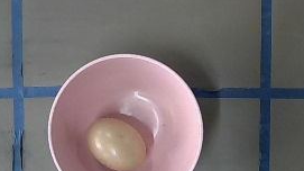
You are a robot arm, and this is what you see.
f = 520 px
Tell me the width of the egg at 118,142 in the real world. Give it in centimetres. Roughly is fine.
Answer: 6cm
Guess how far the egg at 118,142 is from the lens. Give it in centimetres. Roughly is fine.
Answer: 47cm
